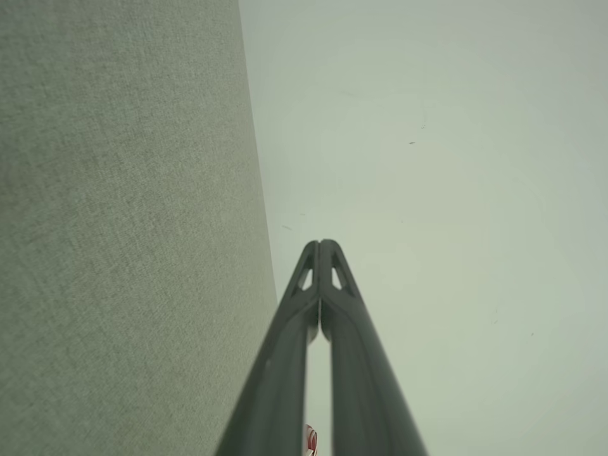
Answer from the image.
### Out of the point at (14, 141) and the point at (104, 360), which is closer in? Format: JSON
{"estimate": "point at (14, 141)"}

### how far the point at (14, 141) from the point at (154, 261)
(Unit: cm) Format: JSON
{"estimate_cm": 11.1}

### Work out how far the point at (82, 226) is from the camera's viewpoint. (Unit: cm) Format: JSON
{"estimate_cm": 16.4}

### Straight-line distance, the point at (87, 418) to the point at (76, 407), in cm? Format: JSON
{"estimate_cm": 1.1}

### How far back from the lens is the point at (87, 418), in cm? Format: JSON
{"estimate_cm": 16.2}

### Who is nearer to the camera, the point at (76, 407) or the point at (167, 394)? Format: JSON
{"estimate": "point at (76, 407)"}

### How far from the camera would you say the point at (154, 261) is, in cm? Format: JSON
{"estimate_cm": 22.2}

